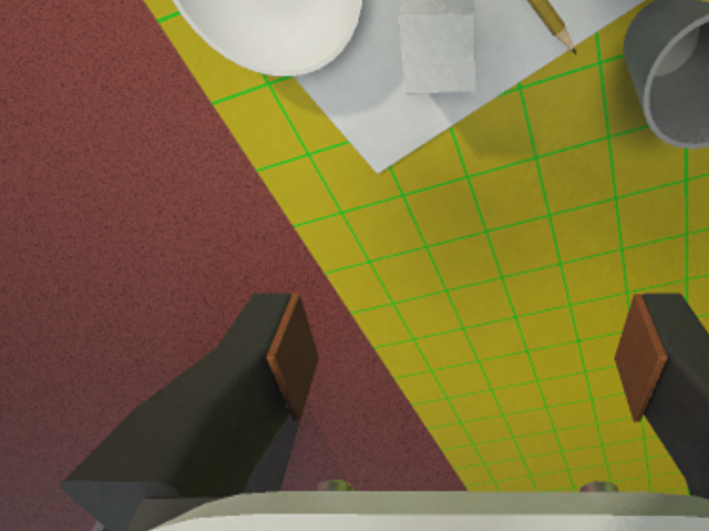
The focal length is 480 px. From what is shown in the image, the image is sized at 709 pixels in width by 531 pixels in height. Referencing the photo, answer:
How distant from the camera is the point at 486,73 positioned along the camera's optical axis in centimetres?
33.0

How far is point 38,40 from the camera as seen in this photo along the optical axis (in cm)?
125.0

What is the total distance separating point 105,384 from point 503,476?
1829 mm

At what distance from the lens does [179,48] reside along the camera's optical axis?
37.1 cm

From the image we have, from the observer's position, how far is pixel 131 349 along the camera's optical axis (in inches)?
76.45

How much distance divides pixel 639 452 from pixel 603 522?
714 mm

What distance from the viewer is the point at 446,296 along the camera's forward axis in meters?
0.474

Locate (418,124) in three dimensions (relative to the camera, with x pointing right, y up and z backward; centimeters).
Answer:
(5.3, 10.8, -36.5)

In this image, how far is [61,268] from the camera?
1717 mm

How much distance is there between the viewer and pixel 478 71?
13.03 inches

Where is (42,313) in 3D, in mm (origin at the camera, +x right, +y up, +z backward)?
(-987, -166, -1879)

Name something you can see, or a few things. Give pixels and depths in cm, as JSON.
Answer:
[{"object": "cube", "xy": [438, 44], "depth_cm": 28.5}, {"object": "cup", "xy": [704, 69], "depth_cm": 27.2}]

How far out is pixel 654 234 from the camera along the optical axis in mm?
382
